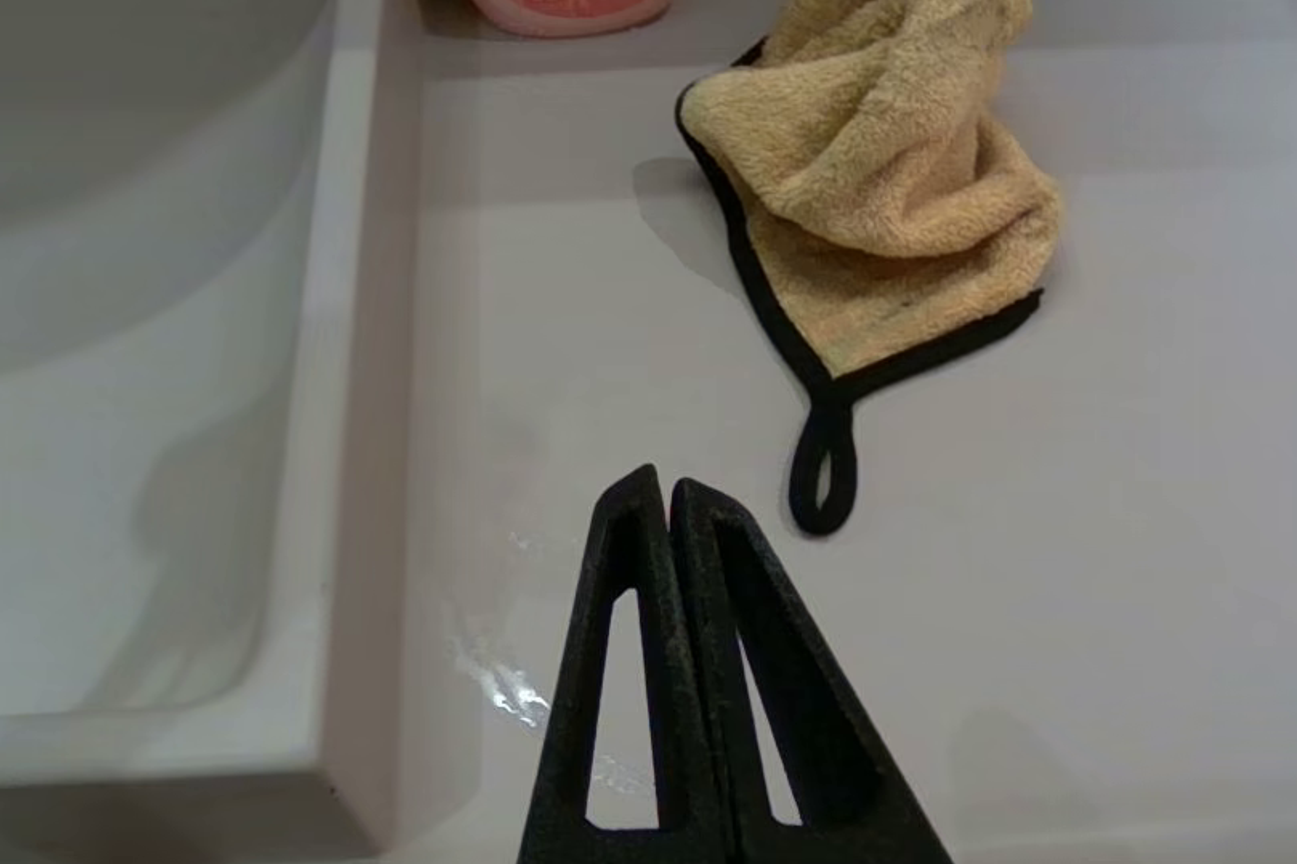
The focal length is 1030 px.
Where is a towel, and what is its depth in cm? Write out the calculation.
Location: (885, 194)
Edges: (740, 274), (1054, 182)
Size in pixels = sqrt((1054 - 740)^2 + (274 - 182)^2) = 327 px
Physical size: about 10.3 cm
Depth = focal length * physical size / size in pixels = 1030 * 10.3 / 327 = 32.4 cm
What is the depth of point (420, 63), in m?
0.407
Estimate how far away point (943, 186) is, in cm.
31.5
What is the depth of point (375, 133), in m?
0.320
